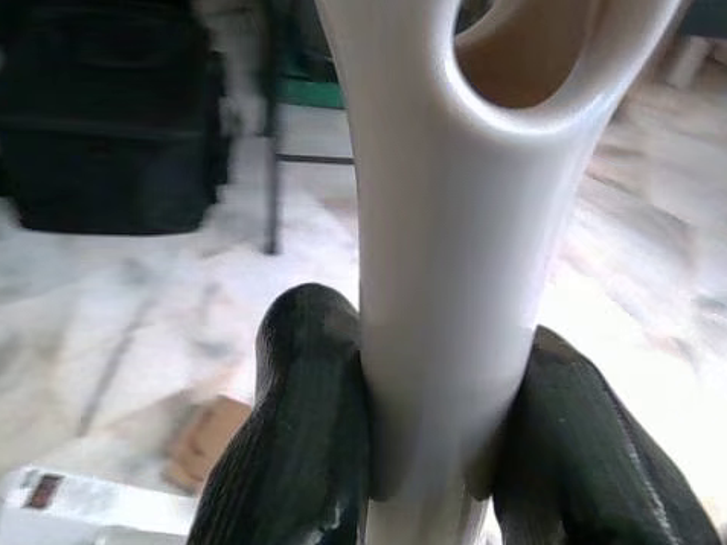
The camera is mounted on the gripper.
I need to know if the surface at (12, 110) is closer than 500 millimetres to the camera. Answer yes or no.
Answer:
no
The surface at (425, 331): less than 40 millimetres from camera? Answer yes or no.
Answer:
no
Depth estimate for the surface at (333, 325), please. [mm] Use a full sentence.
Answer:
The depth of the surface at (333, 325) is 83 millimetres.
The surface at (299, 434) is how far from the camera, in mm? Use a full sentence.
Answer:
From the lens, the surface at (299, 434) is about 62 millimetres away.
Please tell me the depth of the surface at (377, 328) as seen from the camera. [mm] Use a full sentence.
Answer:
The surface at (377, 328) lies at roughly 70 millimetres from the camera.
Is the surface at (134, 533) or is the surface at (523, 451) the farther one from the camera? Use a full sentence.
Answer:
Seen from the camera, of the surface at (134, 533) and the surface at (523, 451) the further one is the surface at (134, 533).
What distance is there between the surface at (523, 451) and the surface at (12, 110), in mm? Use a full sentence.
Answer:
Taking depth into account, the surface at (523, 451) and the surface at (12, 110) are 1076 millimetres apart.
